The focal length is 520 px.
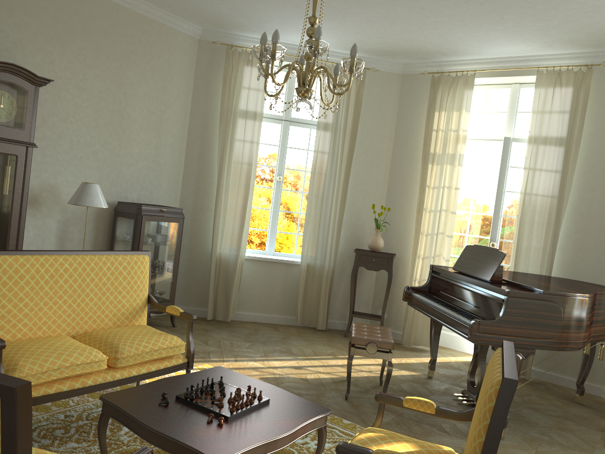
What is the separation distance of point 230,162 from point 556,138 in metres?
3.77

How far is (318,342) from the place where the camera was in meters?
6.23

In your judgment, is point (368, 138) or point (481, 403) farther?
point (368, 138)

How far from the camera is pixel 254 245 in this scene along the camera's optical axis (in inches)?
281

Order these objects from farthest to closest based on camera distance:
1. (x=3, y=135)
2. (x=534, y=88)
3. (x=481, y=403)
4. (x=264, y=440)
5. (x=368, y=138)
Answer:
(x=368, y=138), (x=534, y=88), (x=3, y=135), (x=264, y=440), (x=481, y=403)

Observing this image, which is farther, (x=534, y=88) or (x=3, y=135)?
(x=534, y=88)

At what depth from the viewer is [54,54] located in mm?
5146

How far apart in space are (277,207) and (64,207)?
8.94 feet

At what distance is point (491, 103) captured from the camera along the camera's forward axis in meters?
6.59

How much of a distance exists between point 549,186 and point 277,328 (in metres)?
3.60

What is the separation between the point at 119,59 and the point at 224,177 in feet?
5.90

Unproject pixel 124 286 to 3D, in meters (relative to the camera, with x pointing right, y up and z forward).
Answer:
(-1.31, -0.44, 3.86)

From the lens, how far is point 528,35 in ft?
17.6

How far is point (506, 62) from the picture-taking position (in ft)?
20.1

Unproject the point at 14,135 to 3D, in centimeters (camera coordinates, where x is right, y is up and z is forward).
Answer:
(-246, 78, 447)

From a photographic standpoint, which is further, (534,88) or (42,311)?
(534,88)

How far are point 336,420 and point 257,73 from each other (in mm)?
4305

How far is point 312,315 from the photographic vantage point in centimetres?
686

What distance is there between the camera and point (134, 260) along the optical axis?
3.94 metres

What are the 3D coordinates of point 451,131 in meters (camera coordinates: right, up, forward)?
(1.82, 1.17, 6.40)

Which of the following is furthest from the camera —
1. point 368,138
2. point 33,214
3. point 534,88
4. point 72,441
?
point 368,138

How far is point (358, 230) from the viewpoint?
702cm

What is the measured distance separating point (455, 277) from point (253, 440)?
9.73ft
